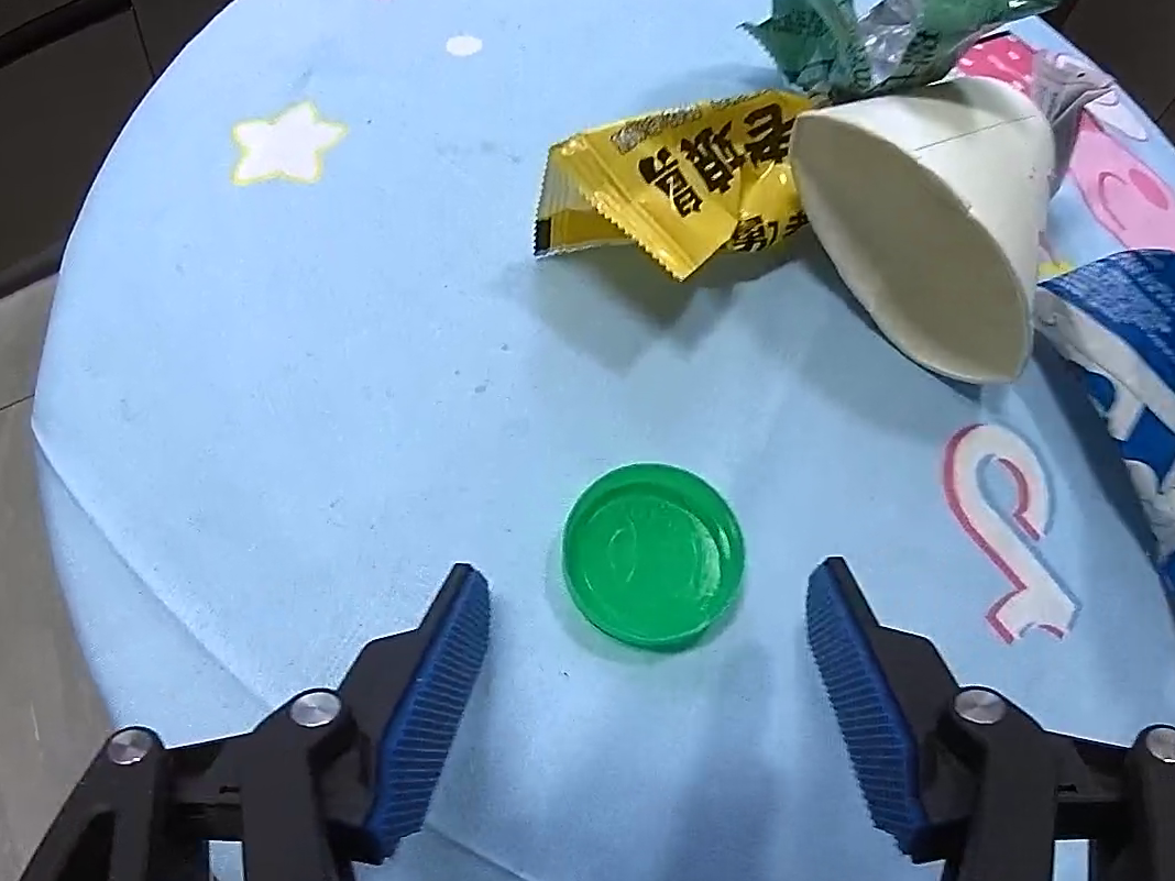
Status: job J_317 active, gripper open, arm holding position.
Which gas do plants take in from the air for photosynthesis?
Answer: Carbon dioxide
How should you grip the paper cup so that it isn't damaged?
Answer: Gently, without crushing it
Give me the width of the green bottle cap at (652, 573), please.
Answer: 3.8 cm.
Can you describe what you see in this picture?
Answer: A gripper with blue ridged pads is over a light blue patterned table surface holding a green cap, a paper cup lying on its side and some crumpled wrappers.
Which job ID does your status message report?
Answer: J_317
